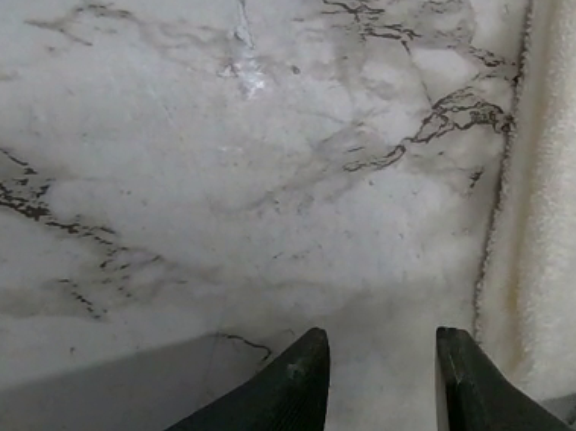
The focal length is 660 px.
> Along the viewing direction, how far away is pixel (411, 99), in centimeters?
about 18.5 centimeters
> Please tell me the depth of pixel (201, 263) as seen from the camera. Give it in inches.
about 6.2 inches
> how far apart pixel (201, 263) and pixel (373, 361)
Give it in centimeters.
about 5.8 centimeters
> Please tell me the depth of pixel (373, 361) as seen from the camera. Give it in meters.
about 0.182 meters
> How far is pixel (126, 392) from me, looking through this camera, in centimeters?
about 15.1 centimeters
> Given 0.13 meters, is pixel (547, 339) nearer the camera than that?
nope
